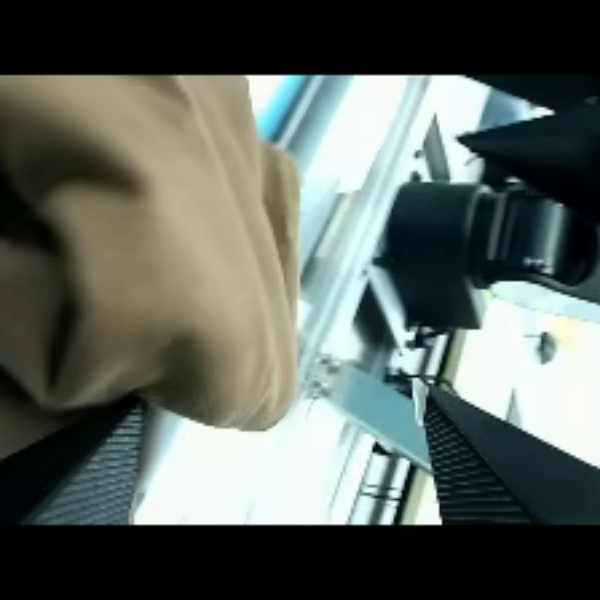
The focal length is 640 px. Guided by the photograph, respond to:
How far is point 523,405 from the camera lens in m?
1.11

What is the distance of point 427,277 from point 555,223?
11.1 centimetres

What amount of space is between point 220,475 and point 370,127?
1.072ft

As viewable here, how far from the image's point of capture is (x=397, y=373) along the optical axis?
0.62 metres

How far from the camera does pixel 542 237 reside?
19.97 inches

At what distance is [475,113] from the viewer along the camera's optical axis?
2.652 feet

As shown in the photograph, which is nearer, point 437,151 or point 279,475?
point 279,475

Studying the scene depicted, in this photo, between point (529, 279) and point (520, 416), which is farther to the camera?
point (520, 416)

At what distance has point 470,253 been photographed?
1.734ft

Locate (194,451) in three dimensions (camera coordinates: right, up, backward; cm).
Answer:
(-5.3, -8.8, -39.7)

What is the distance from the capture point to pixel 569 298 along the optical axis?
20.32 inches

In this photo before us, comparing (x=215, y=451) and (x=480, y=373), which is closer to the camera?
(x=215, y=451)

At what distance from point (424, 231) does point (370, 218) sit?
47 mm

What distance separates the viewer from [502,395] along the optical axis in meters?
0.97

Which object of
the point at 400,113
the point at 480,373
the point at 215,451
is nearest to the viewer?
the point at 215,451

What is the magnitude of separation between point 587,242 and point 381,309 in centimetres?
17.5

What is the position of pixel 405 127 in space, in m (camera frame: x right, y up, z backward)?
(0.119, 0.173, -0.608)

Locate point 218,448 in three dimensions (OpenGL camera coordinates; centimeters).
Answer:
(-4.0, -9.1, -42.0)

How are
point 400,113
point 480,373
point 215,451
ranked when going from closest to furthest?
point 215,451, point 400,113, point 480,373

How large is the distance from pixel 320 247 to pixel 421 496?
0.31 meters

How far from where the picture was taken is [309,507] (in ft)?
1.74

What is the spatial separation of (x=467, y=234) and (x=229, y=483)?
0.899ft

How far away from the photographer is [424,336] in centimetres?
64.4
